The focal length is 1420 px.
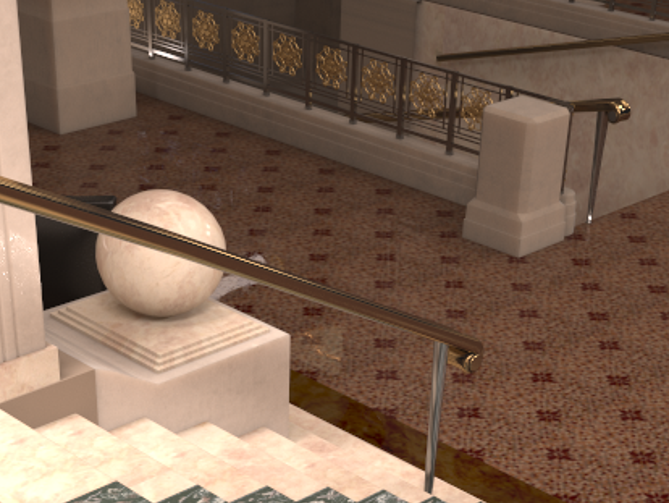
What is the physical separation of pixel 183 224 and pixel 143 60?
6.40m

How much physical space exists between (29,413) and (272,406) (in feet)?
3.92

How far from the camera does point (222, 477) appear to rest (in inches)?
190

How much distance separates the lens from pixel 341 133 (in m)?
10.2

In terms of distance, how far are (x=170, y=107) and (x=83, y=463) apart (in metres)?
7.23

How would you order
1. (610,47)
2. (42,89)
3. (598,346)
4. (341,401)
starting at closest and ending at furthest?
(341,401) < (598,346) < (42,89) < (610,47)

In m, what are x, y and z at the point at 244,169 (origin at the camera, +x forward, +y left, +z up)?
(10.07, 0.62, 0.55)

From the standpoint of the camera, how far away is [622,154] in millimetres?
13677

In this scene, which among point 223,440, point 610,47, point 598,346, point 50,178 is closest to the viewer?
point 223,440

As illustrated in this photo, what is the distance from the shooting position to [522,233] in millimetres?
8662

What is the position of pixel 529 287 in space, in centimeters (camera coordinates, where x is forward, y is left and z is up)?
(828, -111, -21)

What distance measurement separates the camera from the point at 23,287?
4.70m

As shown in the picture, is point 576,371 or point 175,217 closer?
point 175,217

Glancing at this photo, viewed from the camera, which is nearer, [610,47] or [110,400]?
[110,400]

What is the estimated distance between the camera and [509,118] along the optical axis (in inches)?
337

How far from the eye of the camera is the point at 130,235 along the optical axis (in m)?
4.08

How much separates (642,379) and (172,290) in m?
2.86

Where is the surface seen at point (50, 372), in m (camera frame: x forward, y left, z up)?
(4.84, 0.96, -0.41)

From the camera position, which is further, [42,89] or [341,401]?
[42,89]

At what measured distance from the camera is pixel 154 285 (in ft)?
17.7

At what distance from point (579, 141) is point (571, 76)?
1.95ft

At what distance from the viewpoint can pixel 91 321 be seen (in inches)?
221

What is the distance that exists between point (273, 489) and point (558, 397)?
2602mm
